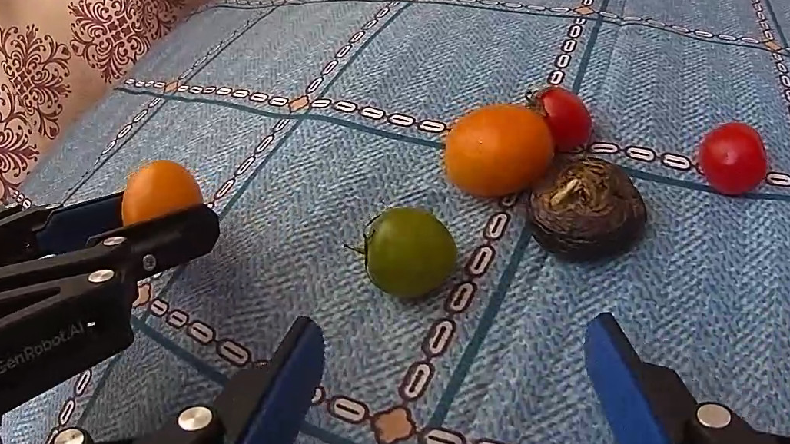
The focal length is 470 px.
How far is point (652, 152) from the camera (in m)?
0.187
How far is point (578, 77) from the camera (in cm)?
22.8
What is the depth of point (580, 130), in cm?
18.4
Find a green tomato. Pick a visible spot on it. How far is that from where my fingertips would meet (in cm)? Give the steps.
Where the fingertips would meet: pixel (459, 330), depth ≈ 12.9 cm
Green tomato: pixel (409, 251), depth ≈ 14.7 cm
Forward = object depth - fingertip depth = 14.7 - 12.9 = 1.8 cm
Right of the fingertips ≈ -1.5 cm
Down from the fingertips ≈ -2.0 cm
Straight-line distance = √(forward² + right² + down²) = √(1.8² + (-1.5)² + (-2.0)²) = 3.1 cm
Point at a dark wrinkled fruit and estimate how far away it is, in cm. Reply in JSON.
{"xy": [585, 209], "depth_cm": 14.9}
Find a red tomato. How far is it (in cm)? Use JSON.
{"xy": [564, 117], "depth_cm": 18.1}
